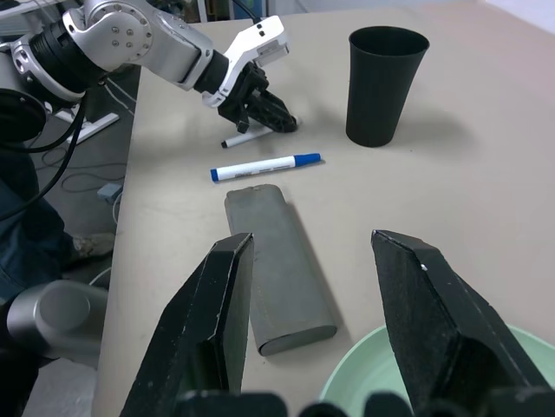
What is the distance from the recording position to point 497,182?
0.36m

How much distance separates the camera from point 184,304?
0.224 ft

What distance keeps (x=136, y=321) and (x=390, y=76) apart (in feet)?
1.05

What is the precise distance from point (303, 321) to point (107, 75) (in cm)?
29.8

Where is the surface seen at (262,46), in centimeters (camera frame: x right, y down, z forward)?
(-1.2, -17.4, 36.2)

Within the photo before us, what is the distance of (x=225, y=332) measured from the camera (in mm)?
64

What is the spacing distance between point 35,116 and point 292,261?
278mm

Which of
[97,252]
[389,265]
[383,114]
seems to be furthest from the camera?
[97,252]

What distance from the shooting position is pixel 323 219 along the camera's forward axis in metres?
0.33

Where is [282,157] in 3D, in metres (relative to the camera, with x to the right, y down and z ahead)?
(0.010, -0.058, 0.381)

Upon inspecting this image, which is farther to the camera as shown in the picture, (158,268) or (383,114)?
(383,114)

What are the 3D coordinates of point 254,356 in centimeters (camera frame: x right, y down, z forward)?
(-1.4, 10.8, 24.8)

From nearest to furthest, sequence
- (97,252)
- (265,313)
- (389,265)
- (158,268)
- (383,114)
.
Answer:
(389,265), (265,313), (158,268), (383,114), (97,252)

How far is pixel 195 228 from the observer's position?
33.2 cm

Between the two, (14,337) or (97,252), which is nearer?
(14,337)

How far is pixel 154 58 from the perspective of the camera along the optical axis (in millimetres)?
333

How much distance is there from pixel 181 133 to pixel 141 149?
55mm

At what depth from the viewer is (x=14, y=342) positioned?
0.35 metres

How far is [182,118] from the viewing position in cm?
46.2

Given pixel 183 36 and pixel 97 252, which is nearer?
pixel 183 36

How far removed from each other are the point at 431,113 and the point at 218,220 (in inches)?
12.58

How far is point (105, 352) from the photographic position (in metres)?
0.25

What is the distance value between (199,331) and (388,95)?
34.9 centimetres
